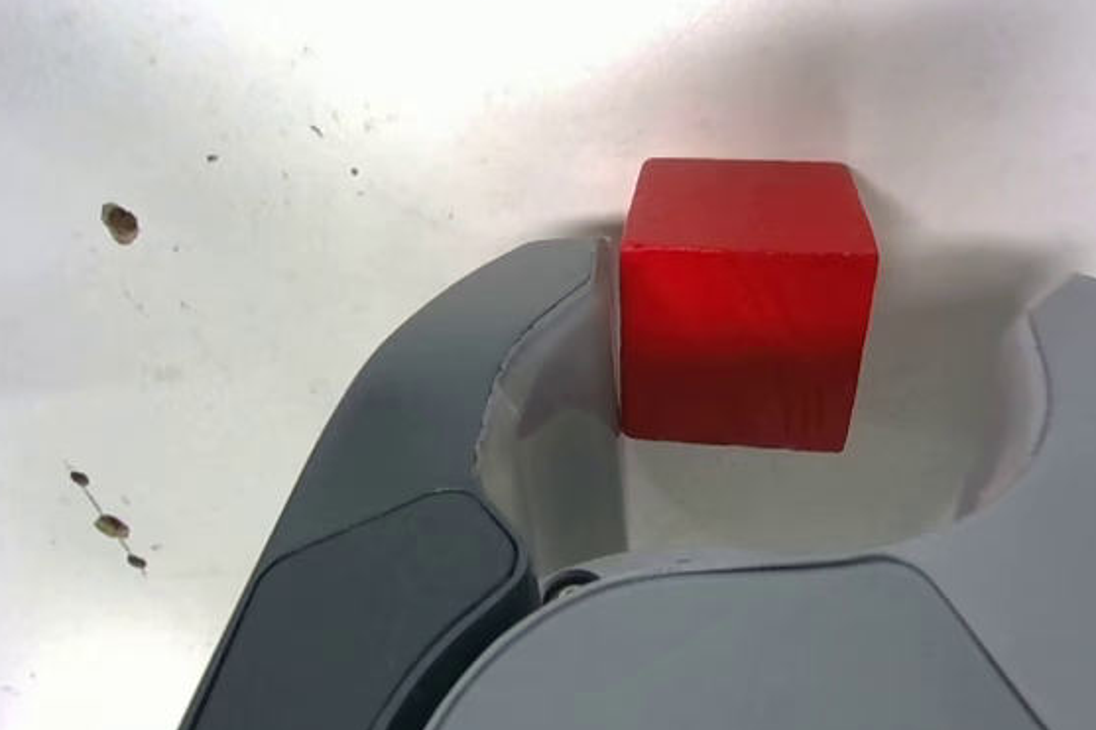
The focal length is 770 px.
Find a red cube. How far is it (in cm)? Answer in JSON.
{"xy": [748, 266], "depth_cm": 11.7}
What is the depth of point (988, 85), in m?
0.137
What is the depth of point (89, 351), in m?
0.206
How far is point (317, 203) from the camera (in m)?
0.171
